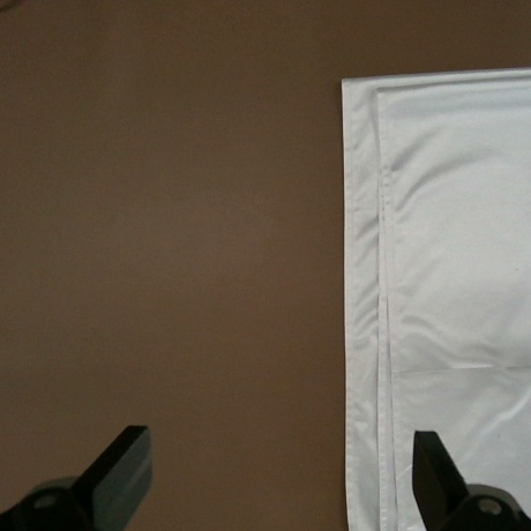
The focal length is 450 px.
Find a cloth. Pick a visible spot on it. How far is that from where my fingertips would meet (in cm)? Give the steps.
Where the fingertips would meet: pixel (282, 451), depth ≈ 16.4 cm
Cloth: pixel (510, 195), depth ≈ 55.0 cm
Ahead = object depth − fingertip depth = 55.0 − 16.4 = 38.6 cm
Right of the fingertips ≈ 25.8 cm
Down from the fingertips ≈ -16.9 cm
Total distance = √(ahead² + right² + down²) = √(38.6² + 25.8² + (-16.9)²) = 49.4 cm
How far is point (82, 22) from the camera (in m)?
0.579
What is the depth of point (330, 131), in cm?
56.3
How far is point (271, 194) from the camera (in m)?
0.573
